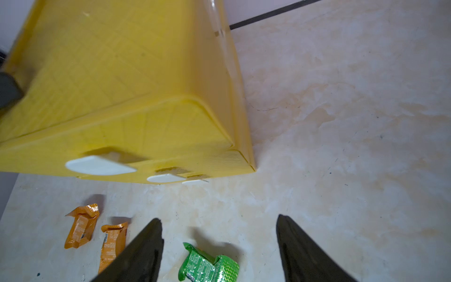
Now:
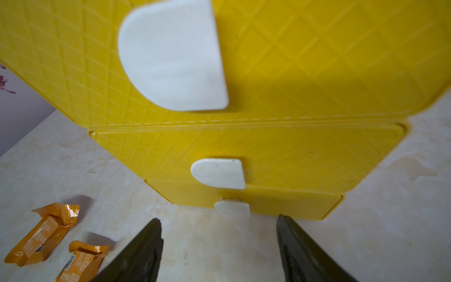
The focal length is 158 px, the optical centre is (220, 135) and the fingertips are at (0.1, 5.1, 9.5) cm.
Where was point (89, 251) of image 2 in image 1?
[115, 228]
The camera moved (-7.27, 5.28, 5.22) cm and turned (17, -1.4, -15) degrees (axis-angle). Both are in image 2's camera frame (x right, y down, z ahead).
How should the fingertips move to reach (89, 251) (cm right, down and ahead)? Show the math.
In image 1: (115, 228)
Lens distortion: small, but non-square pixels can throw off triangulation
Estimated depth ≈ 19.7 cm
Right of the camera ≈ -16.3 cm
Down from the camera ≈ 13.5 cm
From the fingertips = (right, down, depth) − fingertips = (-16.3, 13.5, 19.7) − (0.1, 5.1, 9.5) = (-16.4, 8.4, 10.2) cm
If I closed now, would that point be between the fingertips? no
